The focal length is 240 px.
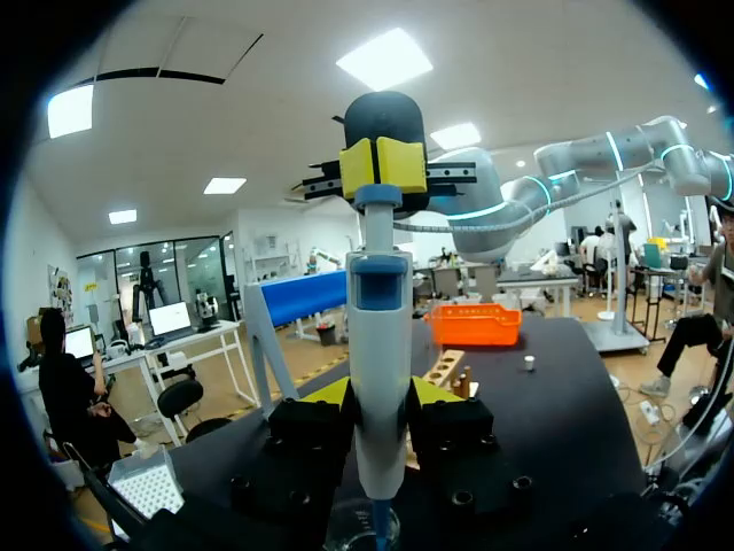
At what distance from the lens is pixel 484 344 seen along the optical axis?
2.120 ft

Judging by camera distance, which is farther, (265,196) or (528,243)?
(528,243)

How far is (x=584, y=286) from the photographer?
3.470m

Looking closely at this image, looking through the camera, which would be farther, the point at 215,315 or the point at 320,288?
the point at 215,315

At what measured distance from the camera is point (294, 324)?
15.477 feet

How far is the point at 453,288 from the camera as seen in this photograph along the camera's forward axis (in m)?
4.128

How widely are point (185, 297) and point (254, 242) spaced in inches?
85.93

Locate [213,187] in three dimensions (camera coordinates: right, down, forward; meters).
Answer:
(-2.546, -1.541, 2.898)

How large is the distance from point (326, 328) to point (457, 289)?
232.7cm

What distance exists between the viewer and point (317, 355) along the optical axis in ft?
9.480

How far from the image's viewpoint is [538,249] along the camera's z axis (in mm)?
4412

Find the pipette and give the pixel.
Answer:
(379, 333)

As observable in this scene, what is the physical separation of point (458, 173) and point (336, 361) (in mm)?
2703

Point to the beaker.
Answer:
(361,532)

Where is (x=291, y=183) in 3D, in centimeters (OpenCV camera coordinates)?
(-150.1, -180.1, 374.5)

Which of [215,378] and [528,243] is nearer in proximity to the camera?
[215,378]

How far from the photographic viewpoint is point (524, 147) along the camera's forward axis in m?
2.853

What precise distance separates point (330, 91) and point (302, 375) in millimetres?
2785

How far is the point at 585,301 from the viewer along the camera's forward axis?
9.955 feet
